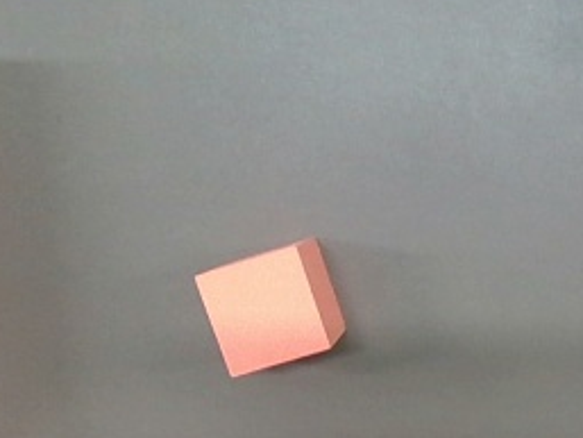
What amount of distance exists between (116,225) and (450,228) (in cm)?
20.3

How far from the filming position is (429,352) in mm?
535

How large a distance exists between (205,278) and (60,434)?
17.4 centimetres

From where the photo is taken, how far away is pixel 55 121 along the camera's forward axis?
22.49 inches

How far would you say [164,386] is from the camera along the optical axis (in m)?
0.572

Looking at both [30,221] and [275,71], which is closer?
[275,71]

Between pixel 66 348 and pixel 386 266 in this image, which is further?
pixel 66 348

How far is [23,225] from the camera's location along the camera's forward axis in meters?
0.581

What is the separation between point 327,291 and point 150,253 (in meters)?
0.116

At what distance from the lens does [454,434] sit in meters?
0.536

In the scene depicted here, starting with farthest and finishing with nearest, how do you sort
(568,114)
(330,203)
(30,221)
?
(30,221)
(330,203)
(568,114)

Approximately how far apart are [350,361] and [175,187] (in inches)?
5.86

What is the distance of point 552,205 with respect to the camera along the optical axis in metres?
0.514

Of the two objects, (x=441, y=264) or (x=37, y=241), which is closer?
(x=441, y=264)

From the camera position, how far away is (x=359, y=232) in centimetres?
53.9

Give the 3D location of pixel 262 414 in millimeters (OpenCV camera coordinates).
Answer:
(-19, 124, 561)

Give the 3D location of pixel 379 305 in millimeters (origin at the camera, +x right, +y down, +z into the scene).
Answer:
(54, 53, 540)

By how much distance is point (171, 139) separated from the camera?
1.830 ft

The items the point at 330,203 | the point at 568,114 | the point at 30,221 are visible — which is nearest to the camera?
the point at 568,114

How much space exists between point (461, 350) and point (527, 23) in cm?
19.7

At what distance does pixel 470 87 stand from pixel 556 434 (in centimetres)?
21.9

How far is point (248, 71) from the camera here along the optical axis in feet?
1.788

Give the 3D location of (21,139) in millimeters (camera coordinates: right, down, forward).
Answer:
(-157, -45, 576)
